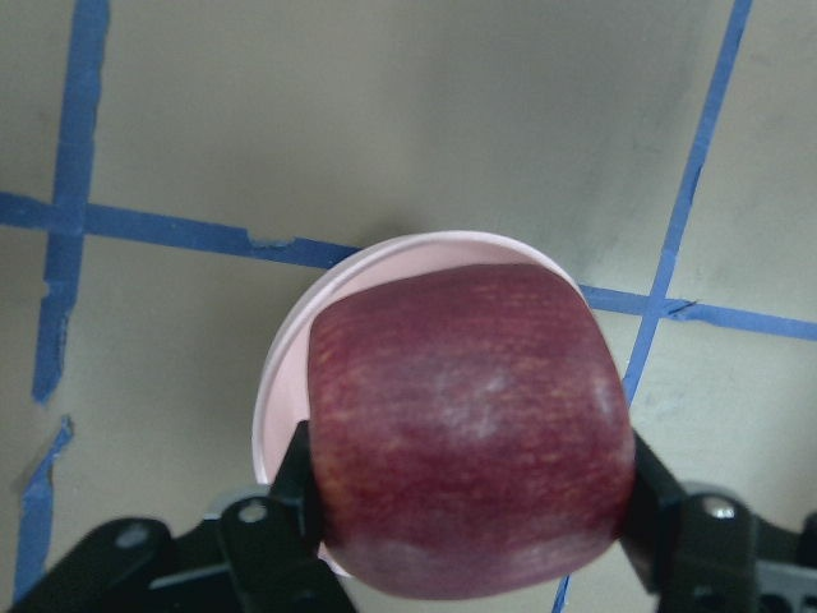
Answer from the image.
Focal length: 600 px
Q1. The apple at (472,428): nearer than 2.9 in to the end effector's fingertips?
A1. yes

